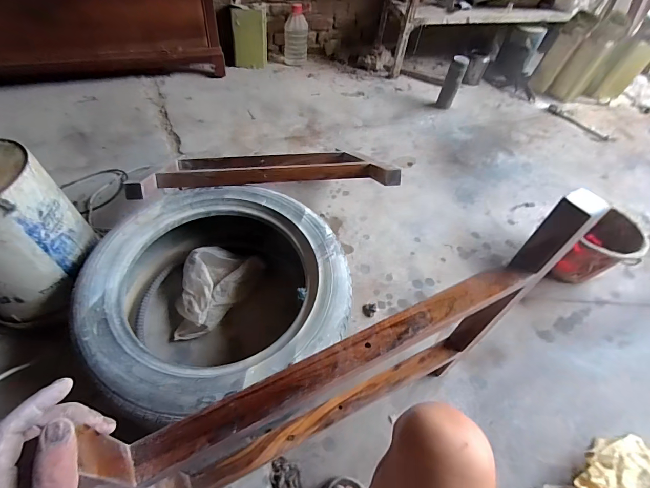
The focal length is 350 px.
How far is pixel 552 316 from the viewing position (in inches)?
39.27

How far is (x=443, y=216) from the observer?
3.932 ft

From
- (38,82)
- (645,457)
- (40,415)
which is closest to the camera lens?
(40,415)

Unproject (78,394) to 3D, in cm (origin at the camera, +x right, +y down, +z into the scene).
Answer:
(-73.6, 44.9, 96.5)

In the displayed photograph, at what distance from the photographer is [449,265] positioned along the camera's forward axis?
1070 millimetres

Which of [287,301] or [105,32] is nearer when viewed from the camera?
[287,301]

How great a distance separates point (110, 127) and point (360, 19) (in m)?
1.289

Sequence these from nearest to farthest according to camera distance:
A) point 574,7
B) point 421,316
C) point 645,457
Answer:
point 421,316 < point 645,457 < point 574,7

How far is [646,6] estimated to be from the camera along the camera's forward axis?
6.235ft

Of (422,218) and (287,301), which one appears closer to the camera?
(287,301)

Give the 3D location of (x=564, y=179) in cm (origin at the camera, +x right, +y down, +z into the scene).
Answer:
(87.4, -23.9, 137.0)

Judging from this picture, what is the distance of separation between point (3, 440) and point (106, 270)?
1.813 ft

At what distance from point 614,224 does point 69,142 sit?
5.941 ft

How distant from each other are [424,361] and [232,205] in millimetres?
568

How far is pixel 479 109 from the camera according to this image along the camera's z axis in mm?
1599

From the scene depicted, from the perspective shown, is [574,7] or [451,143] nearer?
[451,143]

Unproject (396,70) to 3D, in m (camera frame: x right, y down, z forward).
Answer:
(0.337, -0.831, 1.708)

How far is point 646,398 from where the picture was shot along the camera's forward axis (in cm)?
90.1

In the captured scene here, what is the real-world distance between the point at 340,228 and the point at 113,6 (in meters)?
1.307

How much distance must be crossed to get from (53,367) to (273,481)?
0.690 m

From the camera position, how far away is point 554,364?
913 millimetres

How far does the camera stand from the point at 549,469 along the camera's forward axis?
78.0 centimetres

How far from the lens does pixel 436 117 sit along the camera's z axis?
1.538 m
